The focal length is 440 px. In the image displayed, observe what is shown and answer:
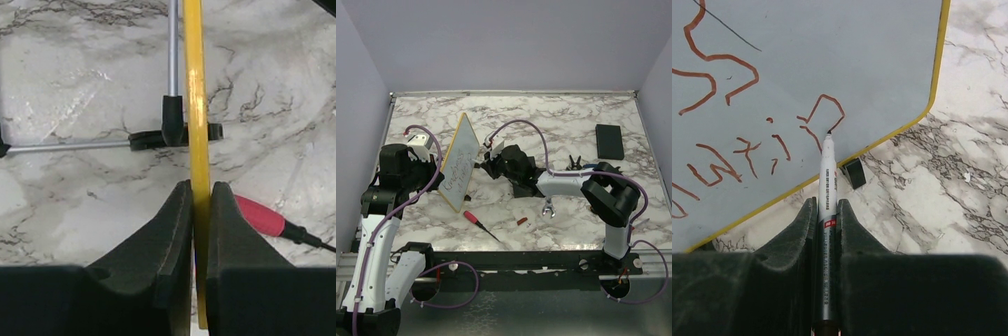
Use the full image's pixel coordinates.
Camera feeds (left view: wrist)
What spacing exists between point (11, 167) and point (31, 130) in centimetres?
3.1

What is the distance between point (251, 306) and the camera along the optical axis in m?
0.032

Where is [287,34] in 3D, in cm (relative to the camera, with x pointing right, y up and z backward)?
(10.3, 11.6, -36.2)

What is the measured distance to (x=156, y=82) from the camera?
0.350 meters

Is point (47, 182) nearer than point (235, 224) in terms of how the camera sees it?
No

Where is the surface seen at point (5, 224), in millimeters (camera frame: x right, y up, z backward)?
(-119, -41, -341)

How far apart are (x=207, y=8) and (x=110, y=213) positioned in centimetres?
18.3

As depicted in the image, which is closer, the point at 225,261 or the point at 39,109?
the point at 225,261

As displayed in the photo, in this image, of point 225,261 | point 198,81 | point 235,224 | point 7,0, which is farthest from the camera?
point 7,0

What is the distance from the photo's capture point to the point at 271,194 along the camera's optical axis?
0.366 meters

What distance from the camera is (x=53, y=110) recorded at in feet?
1.119

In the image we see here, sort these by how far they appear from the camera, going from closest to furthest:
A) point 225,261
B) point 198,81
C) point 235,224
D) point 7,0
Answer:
point 225,261 < point 235,224 < point 198,81 < point 7,0

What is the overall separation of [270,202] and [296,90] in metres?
0.100

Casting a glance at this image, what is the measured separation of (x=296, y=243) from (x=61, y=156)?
204mm

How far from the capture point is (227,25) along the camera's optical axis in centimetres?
35.5

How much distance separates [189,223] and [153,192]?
0.244 m

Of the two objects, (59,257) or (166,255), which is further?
(59,257)

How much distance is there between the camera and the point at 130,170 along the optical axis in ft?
1.151

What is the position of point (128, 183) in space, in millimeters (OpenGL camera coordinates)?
(-30, -12, -351)

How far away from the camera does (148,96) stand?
349 millimetres

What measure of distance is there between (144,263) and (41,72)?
286 mm

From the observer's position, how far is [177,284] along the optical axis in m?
0.077

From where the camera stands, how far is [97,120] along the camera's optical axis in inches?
13.60
